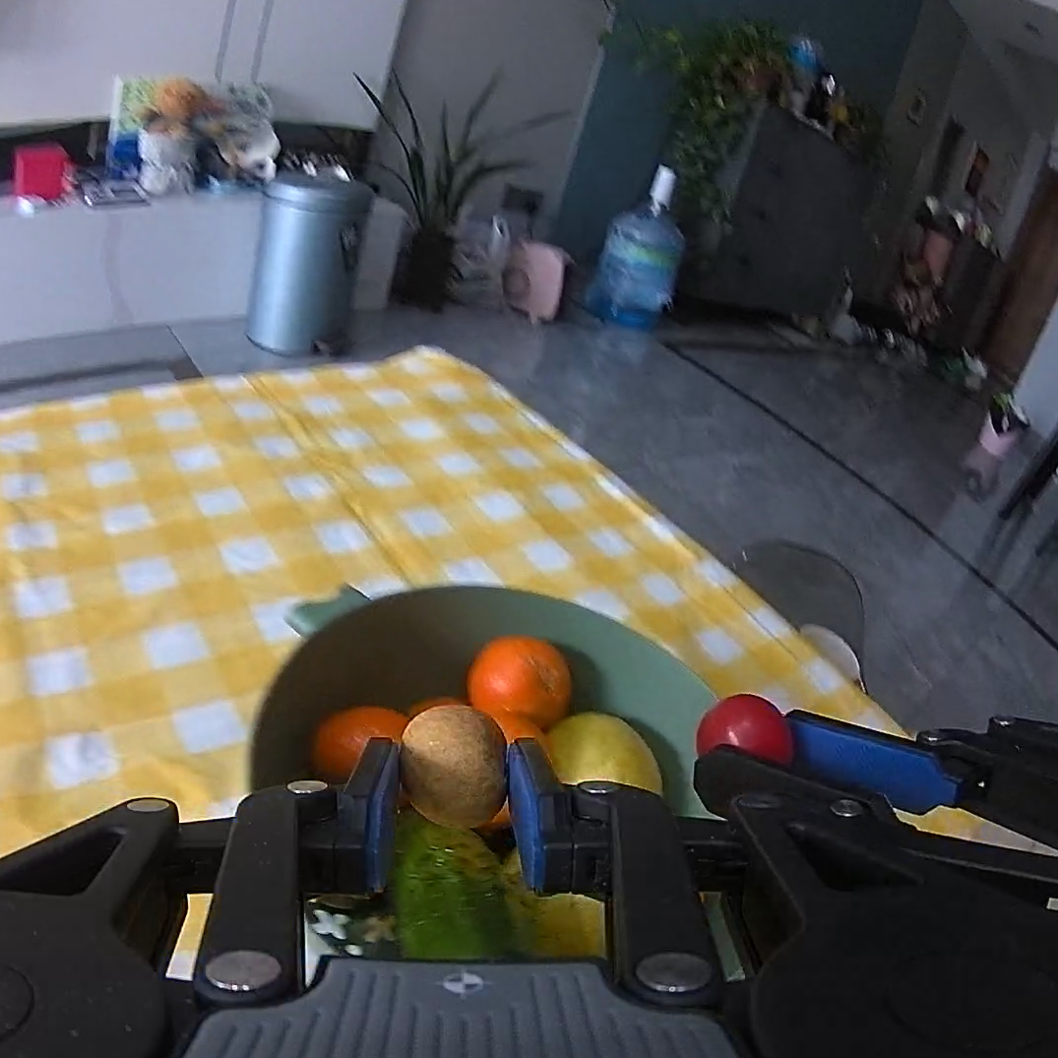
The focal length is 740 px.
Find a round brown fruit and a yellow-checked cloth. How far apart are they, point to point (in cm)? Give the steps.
Round brown fruit: at (454, 777), depth: about 14.7 cm
Yellow-checked cloth: at (65, 536), depth: about 38.8 cm
Offset across the image: about 24.1 cm
Depth offset = 38.8 - 14.7 = 24.1 cm
Total distance = sqrt(offset across the image^2 + depth offset^2) = sqrt(24.1^2 + 24.1^2) = 34.1 cm
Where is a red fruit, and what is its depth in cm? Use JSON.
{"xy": [741, 728], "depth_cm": 17.1}
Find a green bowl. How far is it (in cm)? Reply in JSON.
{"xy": [360, 645], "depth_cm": 28.6}
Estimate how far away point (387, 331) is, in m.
1.84
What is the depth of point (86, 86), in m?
1.28
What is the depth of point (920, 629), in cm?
134.9
